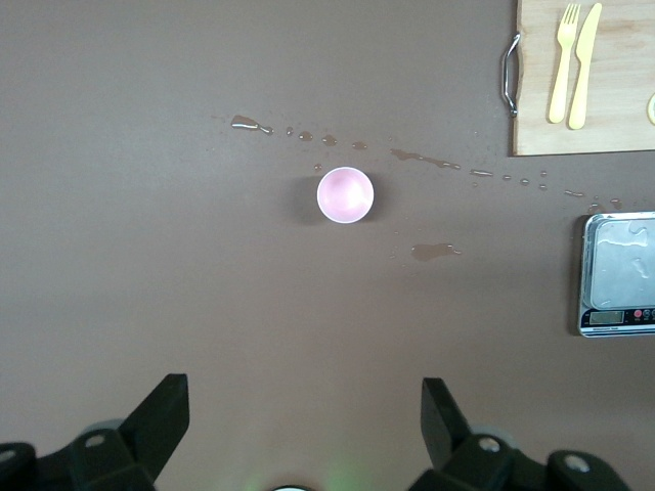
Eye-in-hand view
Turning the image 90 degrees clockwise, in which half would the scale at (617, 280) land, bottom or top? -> bottom
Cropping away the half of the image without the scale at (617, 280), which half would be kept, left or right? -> right
